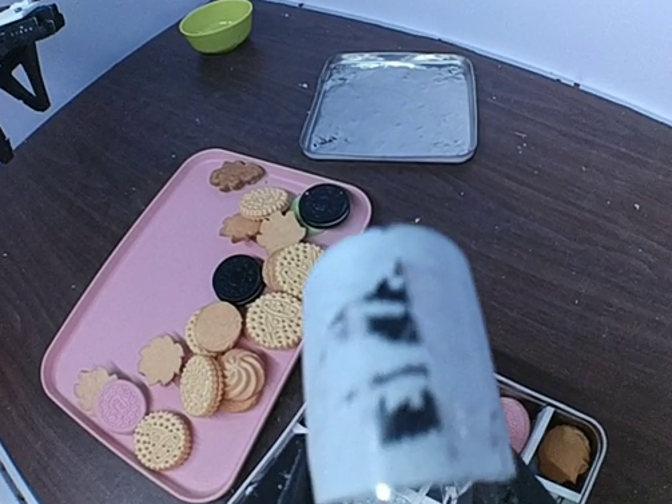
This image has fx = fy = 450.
After the wrist spins the camera 180 degrees about its viewing axis, where does the pink round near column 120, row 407 appear, right or left?
right
In the camera image, does the pink round fail to be on the gripper's left?
no
